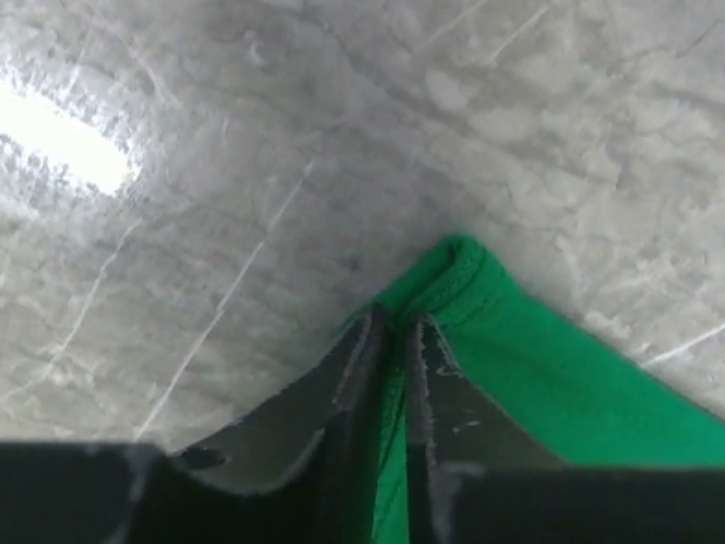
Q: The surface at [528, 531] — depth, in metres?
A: It's about 0.03 m away.
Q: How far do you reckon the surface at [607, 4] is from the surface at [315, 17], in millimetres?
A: The distance is about 56 mm.
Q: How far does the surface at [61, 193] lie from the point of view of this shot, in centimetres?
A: Estimated at 14 cm.
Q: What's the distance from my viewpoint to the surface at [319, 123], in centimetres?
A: Somewhere near 14 cm.
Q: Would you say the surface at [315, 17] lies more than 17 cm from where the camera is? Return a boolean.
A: False
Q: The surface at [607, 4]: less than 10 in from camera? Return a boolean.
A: True
